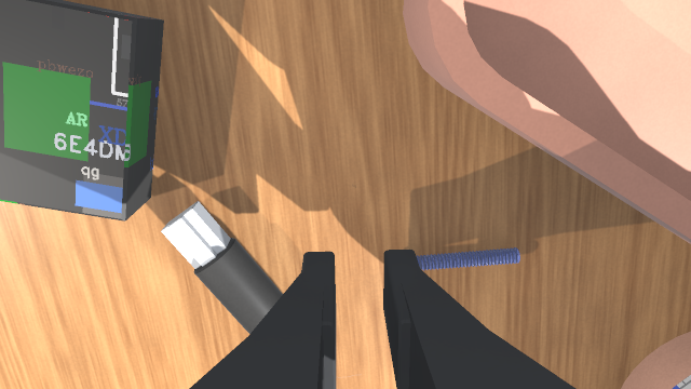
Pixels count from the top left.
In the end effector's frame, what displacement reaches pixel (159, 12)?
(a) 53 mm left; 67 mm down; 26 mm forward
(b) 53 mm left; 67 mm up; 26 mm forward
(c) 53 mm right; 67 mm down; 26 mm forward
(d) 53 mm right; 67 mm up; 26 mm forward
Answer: b
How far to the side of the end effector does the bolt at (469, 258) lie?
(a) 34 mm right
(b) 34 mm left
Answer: a
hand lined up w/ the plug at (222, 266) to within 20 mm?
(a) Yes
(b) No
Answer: b
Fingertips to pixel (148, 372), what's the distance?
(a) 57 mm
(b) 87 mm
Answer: b
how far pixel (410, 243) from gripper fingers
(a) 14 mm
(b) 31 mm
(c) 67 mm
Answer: b
